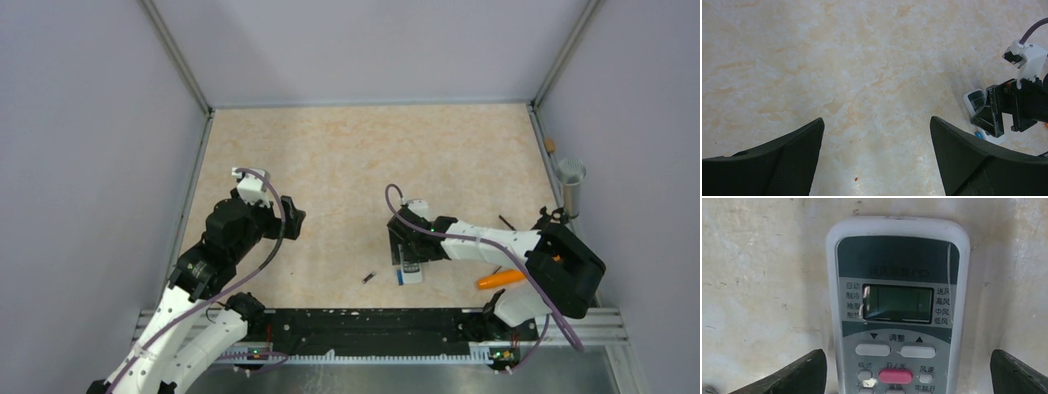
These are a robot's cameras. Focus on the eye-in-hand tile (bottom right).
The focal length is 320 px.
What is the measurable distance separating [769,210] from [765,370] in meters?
0.080

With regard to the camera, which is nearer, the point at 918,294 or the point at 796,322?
the point at 918,294

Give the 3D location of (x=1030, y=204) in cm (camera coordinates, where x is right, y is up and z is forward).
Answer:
(6.0, 3.5, 11.8)

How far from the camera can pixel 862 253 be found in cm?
11.9

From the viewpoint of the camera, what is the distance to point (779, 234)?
5.47 inches

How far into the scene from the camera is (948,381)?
0.444 feet

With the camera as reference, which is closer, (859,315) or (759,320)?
(859,315)

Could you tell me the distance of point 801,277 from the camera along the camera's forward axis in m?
0.145

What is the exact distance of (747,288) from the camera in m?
0.151

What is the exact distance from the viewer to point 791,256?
5.59 inches

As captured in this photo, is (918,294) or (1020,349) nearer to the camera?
(918,294)

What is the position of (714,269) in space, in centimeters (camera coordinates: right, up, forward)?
(-6.9, 1.1, 15.0)

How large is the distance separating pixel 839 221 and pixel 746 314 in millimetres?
64

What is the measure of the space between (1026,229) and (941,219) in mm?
34

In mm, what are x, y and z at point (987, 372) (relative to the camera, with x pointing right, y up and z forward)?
(55, -38, 150)

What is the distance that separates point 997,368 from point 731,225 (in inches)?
4.99

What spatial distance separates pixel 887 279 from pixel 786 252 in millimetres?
48

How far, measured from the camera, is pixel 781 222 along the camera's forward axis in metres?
0.137

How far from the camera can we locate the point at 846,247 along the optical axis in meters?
0.119

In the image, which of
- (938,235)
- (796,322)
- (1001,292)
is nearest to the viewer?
(938,235)

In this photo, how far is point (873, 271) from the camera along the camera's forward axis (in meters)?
0.121

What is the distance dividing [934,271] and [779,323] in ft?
0.264

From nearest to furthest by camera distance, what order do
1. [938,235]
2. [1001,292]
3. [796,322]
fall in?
1. [938,235]
2. [1001,292]
3. [796,322]
